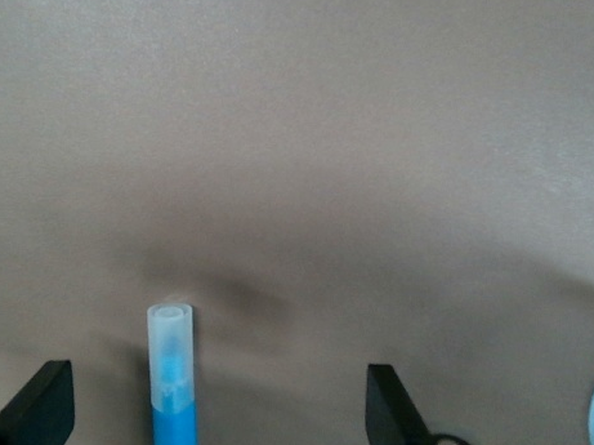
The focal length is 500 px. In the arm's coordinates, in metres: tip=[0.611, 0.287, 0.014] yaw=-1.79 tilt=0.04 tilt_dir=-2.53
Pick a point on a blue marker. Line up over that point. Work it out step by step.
Blue marker: at (170, 320)
Spot straight below the gripper: (226, 352)
Error right in the picture ~ -0.019 m
Error up in the picture ~ 0.015 m
Picture right, in the arm's axes = (cos(yaw), sin(yaw)) = (cos(-1.79), sin(-1.79)) = (-0.217, -0.976)
Picture up, in the arm's axes = (-sin(yaw), cos(yaw)) = (0.976, -0.217)
Move = error right * picture right + error up * picture up = -0.019 * (-0.217, -0.976) + 0.015 * (0.976, -0.217) = (0.019, 0.015) m
New position = tip + move = (0.611, 0.287) + (0.019, 0.015) = (0.630, 0.302) m
Length of the move = sqrt(0.019**2 + 0.015**2) = 0.024 m
Lined up to begin with (within 0.02 m)? 0.024 >= 0.02, so no
